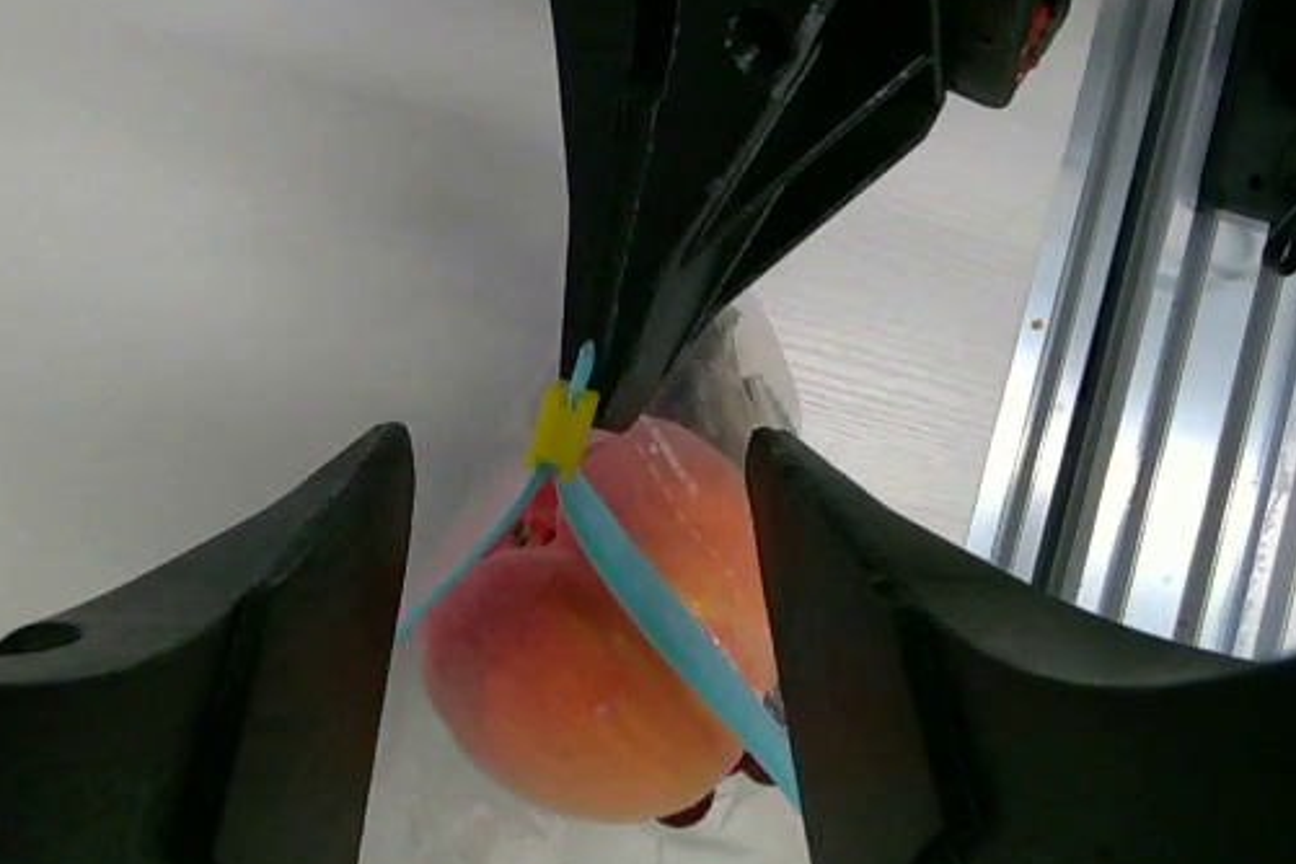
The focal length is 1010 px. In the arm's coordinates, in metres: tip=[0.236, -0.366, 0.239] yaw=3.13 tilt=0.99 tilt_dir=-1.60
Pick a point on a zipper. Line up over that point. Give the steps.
Zipper: pixel (660, 606)
Spot straight below the gripper: (588, 458)
Gap right in the picture ≈ 0.012 m
Gap up in the picture ≈ -0.023 m
Picture right, in the arm's axes = (cos(yaw), sin(yaw)) = (cos(3.13), sin(3.13)) = (-1.000, 0.012)
Picture up, in the arm's axes = (-sin(yaw), cos(yaw)) = (-0.012, -1.000)
Move = gap right * picture right + gap up * picture up = 0.012 * (-1.000, 0.012) + (-0.023) * (-0.012, -1.000) = (-0.012, 0.023) m
Target = tip + move = (0.236, -0.366) + (-0.012, 0.023) = (0.224, -0.343) m
Length of the move = sqrt((-0.012)^2 + 0.023^2) = 0.026 m
Lined up before the move (within 0.02 m)? 0.026 >= 0.02, so no
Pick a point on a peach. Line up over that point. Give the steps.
Peach: pixel (544, 668)
Spot straight below the gripper: (588, 458)
Gap right in the picture ≈ -0.007 m
Gap up in the picture ≈ -0.036 m
Picture right, in the arm's axes = (cos(yaw), sin(yaw)) = (cos(3.13), sin(3.13)) = (-1.000, 0.012)
Picture up, in the arm's axes = (-sin(yaw), cos(yaw)) = (-0.012, -1.000)
Move = gap right * picture right + gap up * picture up = -0.007 * (-1.000, 0.012) + (-0.036) * (-0.012, -1.000) = (0.007, 0.036) m
Target = tip + move = (0.236, -0.366) + (0.007, 0.036) = (0.243, -0.330) m
Length of the move = sqrt(0.007^2 + 0.036^2) = 0.037 m
Lined up before the move (within 0.02 m)? 0.037 >= 0.02, so no
